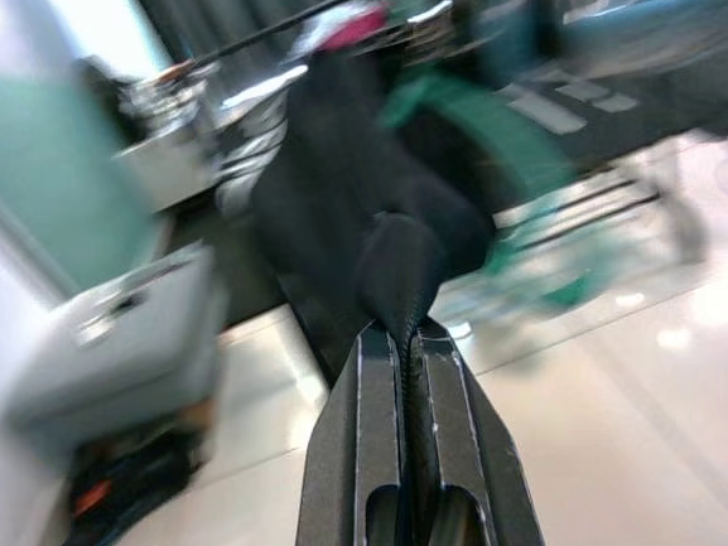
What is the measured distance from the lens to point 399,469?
0.069 metres

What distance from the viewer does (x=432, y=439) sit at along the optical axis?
0.070 metres

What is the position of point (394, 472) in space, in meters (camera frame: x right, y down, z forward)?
(0.004, 0.027, 0.068)

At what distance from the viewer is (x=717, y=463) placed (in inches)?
36.42

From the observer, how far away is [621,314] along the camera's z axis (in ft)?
3.966

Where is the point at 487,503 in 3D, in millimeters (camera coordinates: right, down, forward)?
(16, 29, 65)

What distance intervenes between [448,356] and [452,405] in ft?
0.034

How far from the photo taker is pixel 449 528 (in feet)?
0.214

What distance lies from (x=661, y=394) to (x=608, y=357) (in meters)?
0.130

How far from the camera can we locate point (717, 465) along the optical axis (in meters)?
0.922

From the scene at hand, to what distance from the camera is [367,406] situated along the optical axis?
7.8cm

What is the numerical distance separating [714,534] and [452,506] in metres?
1.060

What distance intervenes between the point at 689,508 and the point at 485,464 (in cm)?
106.0

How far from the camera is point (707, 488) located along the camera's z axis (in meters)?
0.904

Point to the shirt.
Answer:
(396, 269)
